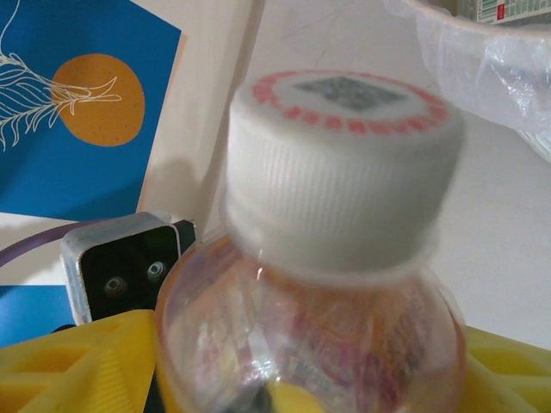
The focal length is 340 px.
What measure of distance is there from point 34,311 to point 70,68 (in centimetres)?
42.9

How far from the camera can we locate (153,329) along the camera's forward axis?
8.9 cm

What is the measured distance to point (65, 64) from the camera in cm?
55.5

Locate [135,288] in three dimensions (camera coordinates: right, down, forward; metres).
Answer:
(-0.060, 0.036, 0.147)

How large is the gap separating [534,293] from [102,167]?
66.5cm

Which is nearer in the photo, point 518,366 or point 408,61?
point 518,366

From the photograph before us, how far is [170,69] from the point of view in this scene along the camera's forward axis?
0.679 metres

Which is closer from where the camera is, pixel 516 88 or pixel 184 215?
pixel 516 88

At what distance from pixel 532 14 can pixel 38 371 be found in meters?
0.507

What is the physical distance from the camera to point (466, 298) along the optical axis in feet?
1.200

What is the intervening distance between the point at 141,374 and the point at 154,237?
0.073 m

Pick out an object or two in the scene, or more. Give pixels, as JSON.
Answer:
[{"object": "white cap", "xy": [341, 163]}]

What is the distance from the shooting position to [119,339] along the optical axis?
0.240 ft

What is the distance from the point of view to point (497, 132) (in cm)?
37.2

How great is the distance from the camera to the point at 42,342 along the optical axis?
7.1 cm

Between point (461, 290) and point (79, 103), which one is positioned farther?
point (79, 103)

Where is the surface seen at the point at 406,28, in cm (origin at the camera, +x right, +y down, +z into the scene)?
(18.7, -25.0, 47.1)

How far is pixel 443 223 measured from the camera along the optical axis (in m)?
0.395
